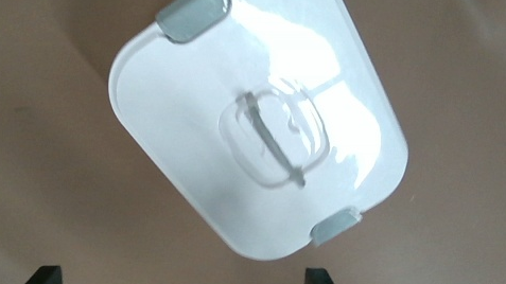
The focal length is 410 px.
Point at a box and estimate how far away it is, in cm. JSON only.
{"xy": [175, 120], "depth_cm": 40.3}
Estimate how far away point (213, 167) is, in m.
0.437
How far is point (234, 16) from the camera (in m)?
0.364
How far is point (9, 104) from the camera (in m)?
0.529
